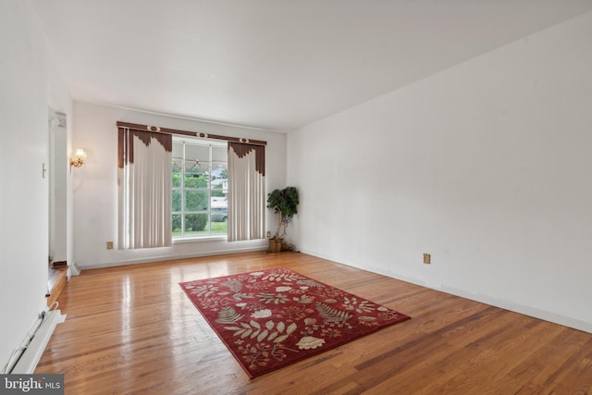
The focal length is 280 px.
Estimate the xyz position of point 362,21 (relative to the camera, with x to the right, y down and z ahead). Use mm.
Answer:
(564, -1499, 2422)

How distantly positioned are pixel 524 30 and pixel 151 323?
4.29m

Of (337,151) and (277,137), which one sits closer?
(337,151)

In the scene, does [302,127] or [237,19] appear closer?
[237,19]

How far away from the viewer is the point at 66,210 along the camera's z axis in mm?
3814

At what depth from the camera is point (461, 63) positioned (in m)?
3.20

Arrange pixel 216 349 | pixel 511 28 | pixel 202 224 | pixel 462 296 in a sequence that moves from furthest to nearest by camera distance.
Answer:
pixel 202 224 > pixel 462 296 > pixel 511 28 > pixel 216 349

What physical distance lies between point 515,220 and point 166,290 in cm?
390

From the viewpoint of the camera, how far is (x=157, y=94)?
160 inches

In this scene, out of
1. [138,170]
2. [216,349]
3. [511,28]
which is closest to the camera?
[216,349]

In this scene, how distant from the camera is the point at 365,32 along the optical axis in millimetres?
2582

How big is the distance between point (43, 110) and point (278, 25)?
7.08 feet

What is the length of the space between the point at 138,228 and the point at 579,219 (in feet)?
18.2

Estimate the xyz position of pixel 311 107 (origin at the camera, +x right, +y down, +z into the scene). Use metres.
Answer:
(0.25, -1.48, 4.68)

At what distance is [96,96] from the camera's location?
4152 millimetres

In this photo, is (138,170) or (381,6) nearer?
(381,6)

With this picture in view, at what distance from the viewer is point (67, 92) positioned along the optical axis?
3855 mm

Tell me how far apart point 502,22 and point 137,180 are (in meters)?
5.18

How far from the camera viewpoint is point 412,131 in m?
3.76

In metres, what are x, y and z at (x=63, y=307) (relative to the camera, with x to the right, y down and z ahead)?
(-2.36, 1.12, 2.88)

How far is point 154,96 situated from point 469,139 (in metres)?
4.17

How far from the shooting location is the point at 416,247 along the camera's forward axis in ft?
12.1

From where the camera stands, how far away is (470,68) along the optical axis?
3131 millimetres
